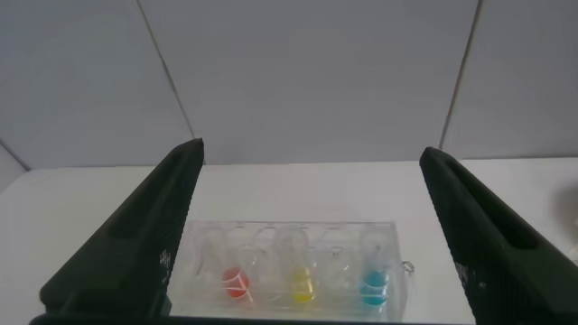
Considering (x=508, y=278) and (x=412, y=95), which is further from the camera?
(x=412, y=95)

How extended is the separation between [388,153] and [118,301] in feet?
1.525

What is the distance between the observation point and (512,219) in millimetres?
81

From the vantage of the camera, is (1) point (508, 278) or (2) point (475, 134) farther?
(2) point (475, 134)

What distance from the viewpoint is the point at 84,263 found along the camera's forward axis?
0.068m

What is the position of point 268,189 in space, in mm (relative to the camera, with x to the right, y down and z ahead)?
(-30, 38, 481)

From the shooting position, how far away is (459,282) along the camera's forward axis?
0.335 metres

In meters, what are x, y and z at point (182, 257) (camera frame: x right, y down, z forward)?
(-0.143, 0.126, 0.402)

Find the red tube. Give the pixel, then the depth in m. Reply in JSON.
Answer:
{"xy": [237, 282], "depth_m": 0.335}

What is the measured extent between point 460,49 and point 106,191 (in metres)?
0.592

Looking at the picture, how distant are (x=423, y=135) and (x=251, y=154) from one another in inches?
11.00

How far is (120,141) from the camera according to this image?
20.56 inches

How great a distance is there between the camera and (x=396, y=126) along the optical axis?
1.451ft

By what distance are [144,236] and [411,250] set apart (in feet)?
1.203

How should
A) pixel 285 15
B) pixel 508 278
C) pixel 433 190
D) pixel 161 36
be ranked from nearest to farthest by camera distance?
pixel 508 278, pixel 433 190, pixel 285 15, pixel 161 36

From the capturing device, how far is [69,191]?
0.531m

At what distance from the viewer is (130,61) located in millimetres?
420

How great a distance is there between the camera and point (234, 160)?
0.525m
